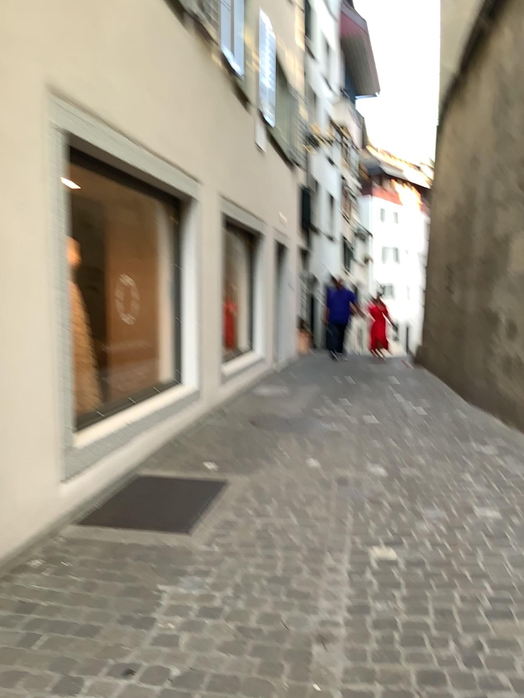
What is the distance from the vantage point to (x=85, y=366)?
11.2 feet

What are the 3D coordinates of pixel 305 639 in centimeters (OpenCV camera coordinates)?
(16, 105, 227)

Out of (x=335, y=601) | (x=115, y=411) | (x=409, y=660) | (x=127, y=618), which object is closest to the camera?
(x=409, y=660)

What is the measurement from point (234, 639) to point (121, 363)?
2.04m

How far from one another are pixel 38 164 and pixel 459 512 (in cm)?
286

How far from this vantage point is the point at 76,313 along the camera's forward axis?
3.30 metres

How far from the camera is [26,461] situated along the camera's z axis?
9.60 feet

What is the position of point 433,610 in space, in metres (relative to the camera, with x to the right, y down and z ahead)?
(0.67, 1.03, 2.48)

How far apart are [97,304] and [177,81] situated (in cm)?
225

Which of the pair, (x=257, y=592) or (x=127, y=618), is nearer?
(x=127, y=618)

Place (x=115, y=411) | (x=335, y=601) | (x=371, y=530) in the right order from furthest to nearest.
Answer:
(x=115, y=411) → (x=371, y=530) → (x=335, y=601)

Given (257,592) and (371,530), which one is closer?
(257,592)

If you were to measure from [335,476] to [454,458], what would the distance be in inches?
35.1

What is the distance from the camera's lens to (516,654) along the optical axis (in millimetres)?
2181

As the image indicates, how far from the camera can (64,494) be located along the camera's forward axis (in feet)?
10.7

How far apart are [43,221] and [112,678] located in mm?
2010

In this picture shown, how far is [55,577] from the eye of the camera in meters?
2.75

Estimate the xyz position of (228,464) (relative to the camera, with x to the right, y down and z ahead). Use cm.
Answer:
(-23, 81, 440)

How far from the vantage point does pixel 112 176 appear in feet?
12.9

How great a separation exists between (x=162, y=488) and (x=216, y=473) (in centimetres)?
42

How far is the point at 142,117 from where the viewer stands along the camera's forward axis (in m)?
4.04

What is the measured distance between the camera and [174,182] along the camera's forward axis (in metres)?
4.49

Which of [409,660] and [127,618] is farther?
[127,618]
